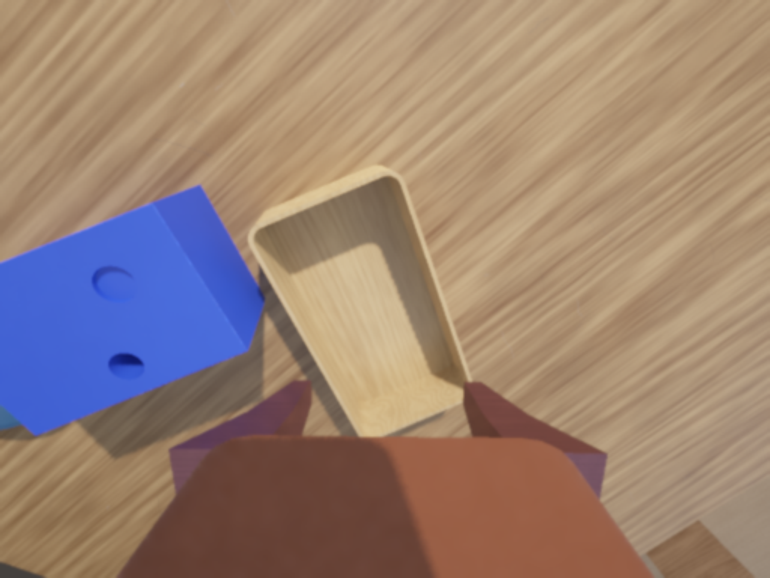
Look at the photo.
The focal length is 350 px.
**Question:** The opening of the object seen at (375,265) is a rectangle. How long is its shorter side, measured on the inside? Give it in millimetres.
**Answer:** 80

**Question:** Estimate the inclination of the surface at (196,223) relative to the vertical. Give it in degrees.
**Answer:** 0

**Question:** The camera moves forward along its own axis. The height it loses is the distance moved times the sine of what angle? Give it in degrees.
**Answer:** 65

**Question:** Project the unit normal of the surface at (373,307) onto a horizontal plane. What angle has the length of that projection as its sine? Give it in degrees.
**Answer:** 0

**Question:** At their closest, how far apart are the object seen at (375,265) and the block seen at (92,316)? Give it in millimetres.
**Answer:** 19

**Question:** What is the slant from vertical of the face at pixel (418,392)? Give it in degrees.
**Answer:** 0

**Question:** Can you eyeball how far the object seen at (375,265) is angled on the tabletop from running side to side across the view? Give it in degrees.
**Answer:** 69

